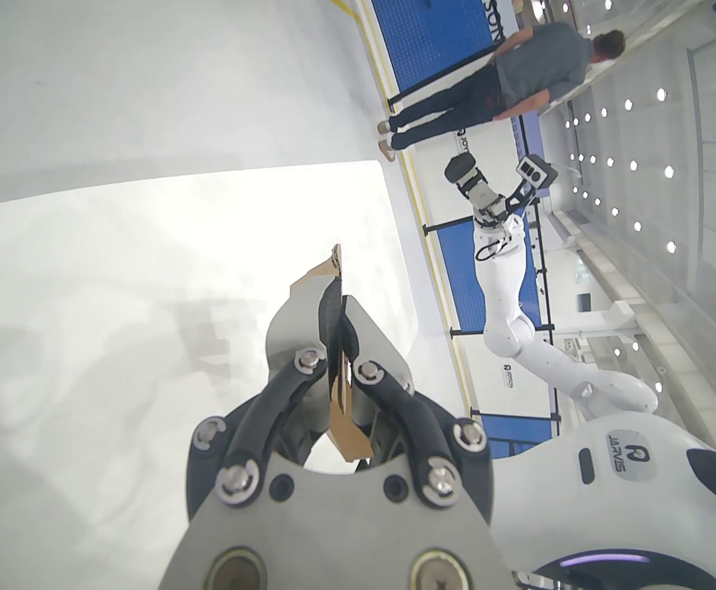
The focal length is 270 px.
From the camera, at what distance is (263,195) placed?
40.8 centimetres

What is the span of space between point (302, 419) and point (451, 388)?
3.69 meters

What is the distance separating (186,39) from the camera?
0.97m

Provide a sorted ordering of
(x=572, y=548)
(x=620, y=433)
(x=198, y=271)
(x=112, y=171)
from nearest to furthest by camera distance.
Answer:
(x=198, y=271), (x=572, y=548), (x=620, y=433), (x=112, y=171)

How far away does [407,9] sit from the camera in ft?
7.87

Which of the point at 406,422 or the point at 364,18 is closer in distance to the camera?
the point at 406,422

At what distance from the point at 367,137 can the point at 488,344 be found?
6.982 feet

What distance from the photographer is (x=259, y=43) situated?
1.30m

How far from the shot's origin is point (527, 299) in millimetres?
3088

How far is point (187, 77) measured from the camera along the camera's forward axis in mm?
962

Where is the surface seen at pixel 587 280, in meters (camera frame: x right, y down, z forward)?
(4.478, -0.346, 4.676)

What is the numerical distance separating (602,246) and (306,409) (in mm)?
6815

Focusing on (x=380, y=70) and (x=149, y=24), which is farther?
(x=380, y=70)

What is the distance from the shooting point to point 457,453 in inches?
2.62

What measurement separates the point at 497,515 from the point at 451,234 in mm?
3072

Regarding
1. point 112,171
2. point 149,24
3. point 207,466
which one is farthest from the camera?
point 149,24

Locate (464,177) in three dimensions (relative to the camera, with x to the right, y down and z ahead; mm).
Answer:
(240, -240, 518)

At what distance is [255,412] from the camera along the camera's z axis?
2.87 inches

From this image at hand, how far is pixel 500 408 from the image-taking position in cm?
359.1

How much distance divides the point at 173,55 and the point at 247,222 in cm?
108.8

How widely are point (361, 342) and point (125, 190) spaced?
0.970 ft

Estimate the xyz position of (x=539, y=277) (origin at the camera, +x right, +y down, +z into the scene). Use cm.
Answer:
(223.7, -25.2, 296.0)

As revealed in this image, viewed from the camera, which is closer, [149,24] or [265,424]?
[265,424]
